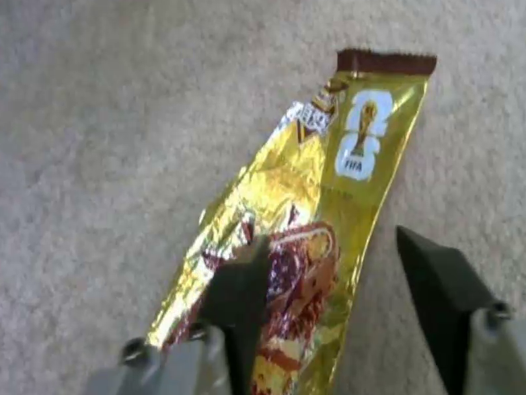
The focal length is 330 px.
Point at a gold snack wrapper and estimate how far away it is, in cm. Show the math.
Location: (312, 190)
Opposite edges: (201, 216), (361, 266)
Apparent span = sqrt((361 - 201)^2 + (266 - 216)^2) = 168 px
Physical span ≈ 6.6 cm
Depth = focal length * physical span / apparent span = 330 * 6.6 / 168 = 13.0 cm
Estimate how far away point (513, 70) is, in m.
0.17
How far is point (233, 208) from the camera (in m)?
0.13
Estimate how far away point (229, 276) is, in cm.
9.6
